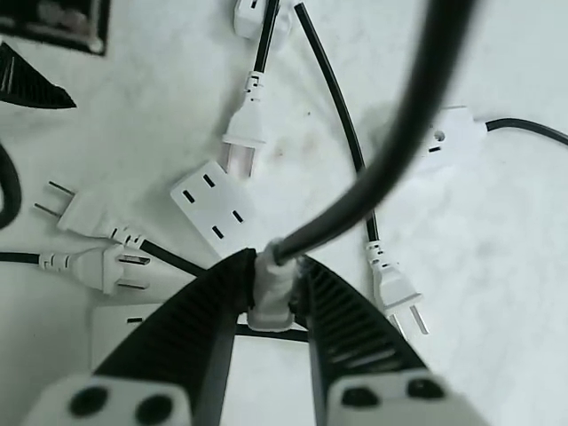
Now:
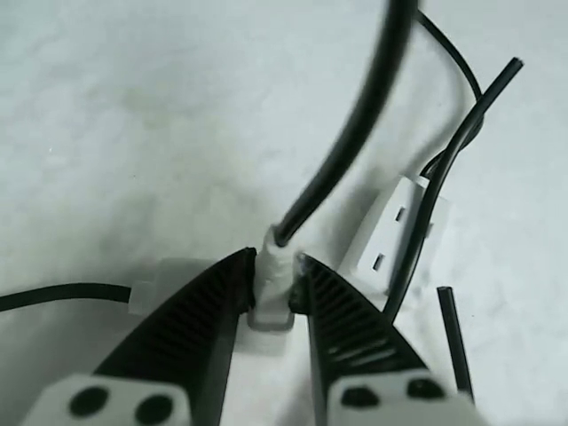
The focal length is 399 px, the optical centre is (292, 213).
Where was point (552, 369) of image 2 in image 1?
[400, 77]
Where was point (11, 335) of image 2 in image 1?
[27, 115]
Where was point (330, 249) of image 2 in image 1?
[229, 25]
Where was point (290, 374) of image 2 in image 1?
[216, 109]
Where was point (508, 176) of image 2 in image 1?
out of view
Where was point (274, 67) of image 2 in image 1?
out of view
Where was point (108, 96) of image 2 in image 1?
out of view
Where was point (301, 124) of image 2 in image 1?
out of view
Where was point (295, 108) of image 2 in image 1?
out of view
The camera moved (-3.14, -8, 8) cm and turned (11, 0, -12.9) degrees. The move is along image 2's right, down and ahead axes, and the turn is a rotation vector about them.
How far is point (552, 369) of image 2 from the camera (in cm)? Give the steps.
Same point in image 1: (400, 77)
Lens distortion: small
Without the rotation = (400, 77) rotated by (-11, 0, 12.9) degrees = (414, 184)
Parallax in y = 184 - 369 = -185 px
Pixels from centre = 184 - 213 = -29 px
Depth = (focal length × move down - pixels from centre × move ahead) / parallax = (399 × (-8) - (-29) × 8) / (-185) = (-3192 - (-232)) / (-185) = -2960 / (-185) = 16.0 cm
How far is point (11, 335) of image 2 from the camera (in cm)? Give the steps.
Same point in image 1: (27, 115)
Lens distortion: small
Without the rotation = (27, 115) rotated by (-11, 0, 12.9) degrees = (57, 139)
Parallax in y = 139 - 335 = -196 px
Pixels from centre = 139 - 213 = -74 px
Depth = (focal length × move down - pixels from centre × move ahead) / parallax = (399 × (-8) - (-74) × 8) / (-196) = (-3192 - (-592)) / (-196) = -2600 / (-196) = 13.3 cm
